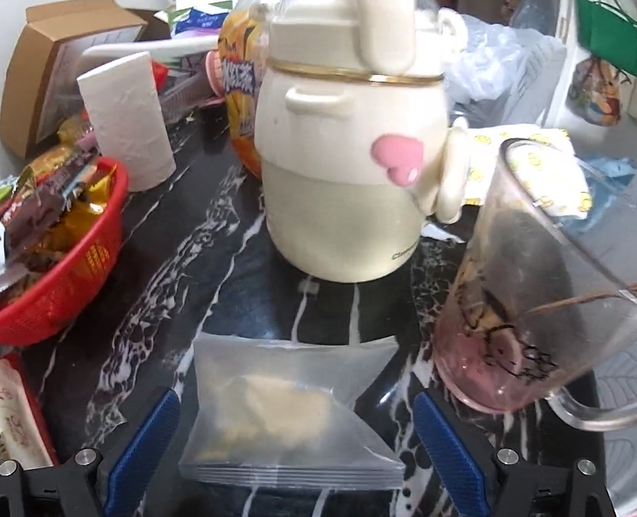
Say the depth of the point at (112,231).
Approx. 15.9 cm

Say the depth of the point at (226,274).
Approx. 19.1 cm

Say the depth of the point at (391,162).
Approx. 11.5 cm

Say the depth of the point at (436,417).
Approx. 8.8 cm

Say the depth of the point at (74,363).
Approx. 14.0 cm

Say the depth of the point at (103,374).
Approx. 13.8 cm

